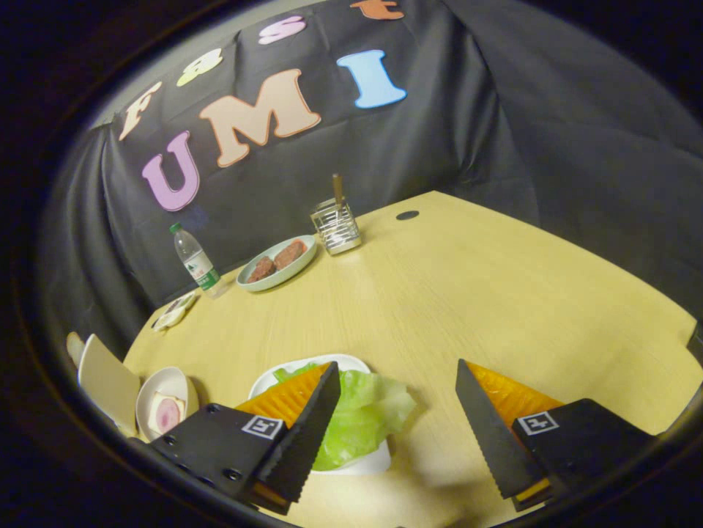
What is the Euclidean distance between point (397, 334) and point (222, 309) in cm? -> ~44.6 centimetres
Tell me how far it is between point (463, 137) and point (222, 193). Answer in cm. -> ~87.4 centimetres
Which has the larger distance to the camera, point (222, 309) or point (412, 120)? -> point (412, 120)
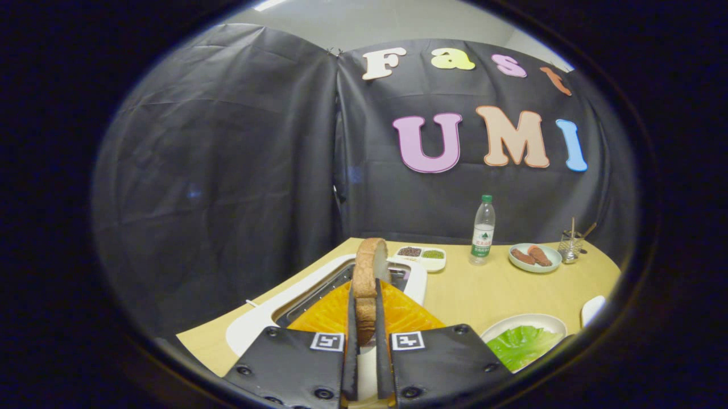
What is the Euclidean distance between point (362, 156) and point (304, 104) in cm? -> ~42.8 centimetres
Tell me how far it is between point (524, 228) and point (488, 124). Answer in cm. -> ~58.8 centimetres
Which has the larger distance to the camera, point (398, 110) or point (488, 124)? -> point (398, 110)
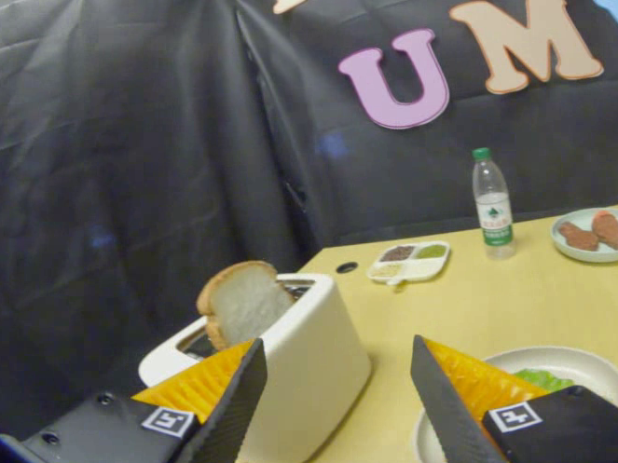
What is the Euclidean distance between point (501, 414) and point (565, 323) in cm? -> ~36.5 centimetres
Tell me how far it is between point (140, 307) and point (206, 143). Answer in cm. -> ~55.2 centimetres
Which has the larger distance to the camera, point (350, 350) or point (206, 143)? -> point (206, 143)
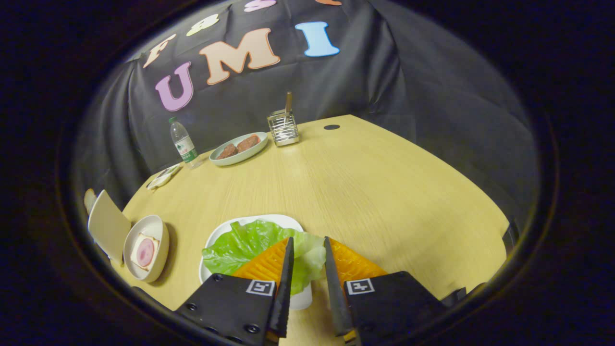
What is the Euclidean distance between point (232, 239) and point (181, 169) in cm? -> ~64.4 centimetres
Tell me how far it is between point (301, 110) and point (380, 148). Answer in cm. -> ~51.0 centimetres
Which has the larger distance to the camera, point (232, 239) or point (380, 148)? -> point (380, 148)
